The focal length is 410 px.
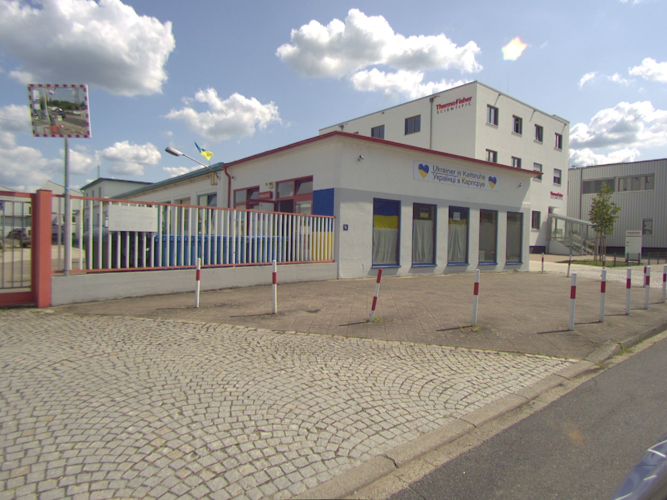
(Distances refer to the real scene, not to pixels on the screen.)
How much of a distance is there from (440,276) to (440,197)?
3062 millimetres

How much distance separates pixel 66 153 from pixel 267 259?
5.32 meters

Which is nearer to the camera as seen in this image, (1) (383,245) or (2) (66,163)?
(2) (66,163)

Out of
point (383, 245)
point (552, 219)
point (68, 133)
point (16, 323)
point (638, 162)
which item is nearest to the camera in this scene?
point (16, 323)

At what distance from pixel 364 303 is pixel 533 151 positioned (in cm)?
3663

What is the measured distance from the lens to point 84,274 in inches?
310

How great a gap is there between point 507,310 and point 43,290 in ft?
28.6

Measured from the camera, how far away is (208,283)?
9.85 m

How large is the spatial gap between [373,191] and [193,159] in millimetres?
9504

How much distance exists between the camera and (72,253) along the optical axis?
7.61 meters

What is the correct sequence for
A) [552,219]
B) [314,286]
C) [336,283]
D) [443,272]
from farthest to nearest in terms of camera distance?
[552,219] → [443,272] → [336,283] → [314,286]

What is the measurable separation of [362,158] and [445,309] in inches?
276

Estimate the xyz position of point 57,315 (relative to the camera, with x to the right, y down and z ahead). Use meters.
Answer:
(-4.66, 1.06, 6.94)

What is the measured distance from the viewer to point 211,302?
833cm

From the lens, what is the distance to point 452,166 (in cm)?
1643

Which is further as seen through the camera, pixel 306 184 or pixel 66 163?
pixel 306 184

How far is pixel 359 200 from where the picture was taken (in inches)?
543

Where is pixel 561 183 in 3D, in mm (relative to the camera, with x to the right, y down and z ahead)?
(23629, -6625, 43100)

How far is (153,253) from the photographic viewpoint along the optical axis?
9392 millimetres

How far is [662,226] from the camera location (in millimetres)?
45388

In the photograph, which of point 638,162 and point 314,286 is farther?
point 638,162

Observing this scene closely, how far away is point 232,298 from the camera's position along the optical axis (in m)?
8.85

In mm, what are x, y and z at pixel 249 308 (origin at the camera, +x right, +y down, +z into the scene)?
(-1581, 1057, 7820)
